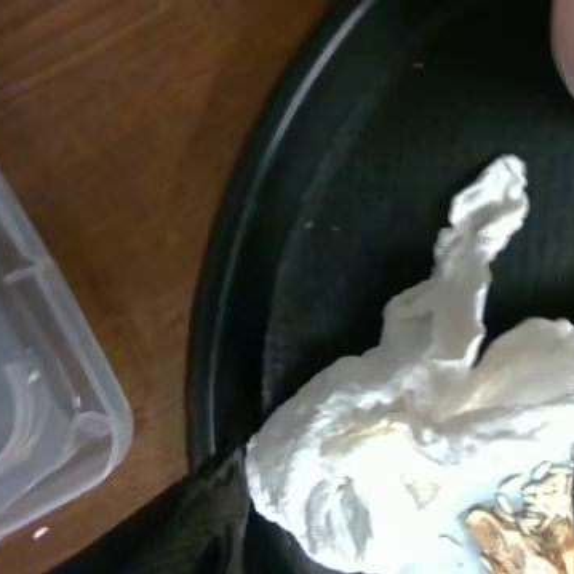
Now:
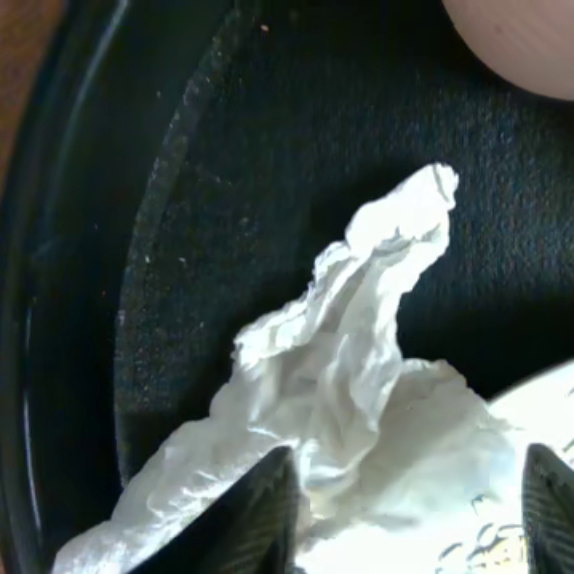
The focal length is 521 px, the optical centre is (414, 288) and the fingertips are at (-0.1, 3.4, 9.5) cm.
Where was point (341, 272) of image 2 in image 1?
[452, 249]
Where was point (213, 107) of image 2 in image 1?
[373, 118]
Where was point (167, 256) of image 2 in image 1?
[323, 225]
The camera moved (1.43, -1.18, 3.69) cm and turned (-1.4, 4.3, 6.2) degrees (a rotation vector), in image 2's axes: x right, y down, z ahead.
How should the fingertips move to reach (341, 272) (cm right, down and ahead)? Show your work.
Match in image 1: (452, 249)
Lens distortion: small
Without the rotation = (452, 249) rotated by (1.4, -4.3, -6.2) degrees = (408, 235)
Shift in x = 408 − 341 = 67 px
Pixels from centre = 408 − 414 = -6 px
Depth = (focal length × move right − pixels from centre × move ahead) / shift = (521 × 1.43 − (-6) × 3.69) / 67 = (745.03 − (-22.14)) / 67 = 767.17 / 67 = 11.5 cm
Right of the camera = (x − centre x) × depth / focal length = (341 − 414) × 11.5 / 521 = -1.6 cm
Down from the camera = (y − centre y) × depth / focal length = (272 − 288) × 11.5 / 521 = -0.4 cm
Offset = (right, down, depth) − fingertips = (-1.6, -0.4, 11.5) − (-0.1, 3.4, 9.5) = (-1.5, -3.8, 2.0) cm
If I closed now, would that point be between the fingertips? no
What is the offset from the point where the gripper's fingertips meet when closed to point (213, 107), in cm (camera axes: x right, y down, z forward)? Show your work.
Match in image 1: (373, 118)
Lens distortion: small
Without the rotation = (373, 118) rotated by (1.4, -4.3, -6.2) degrees = (314, 110)
Shift in x = 314 − 213 = 101 px
Pixels from centre = 314 − 414 = -100 px
Depth = (focal length × move right − pixels from centre × move ahead) / shift = (521 × 1.43 − (-100) × 3.69) / 101 = (745.03 − (-369)) / 101 = 1114.03 / 101 = 11.0 cm
Right of the camera = (x − centre x) × depth / focal length = (213 − 414) × 11.0 / 521 = -4.2 cm
Down from the camera = (y − centre y) × depth / focal length = (107 − 288) × 11.0 / 521 = -3.8 cm
Offset = (right, down, depth) − fingertips = (-4.2, -3.8, 11.0) − (-0.1, 3.4, 9.5) = (-4.1, -7.2, 1.5) cm
If I closed now, would that point be between the fingertips? no
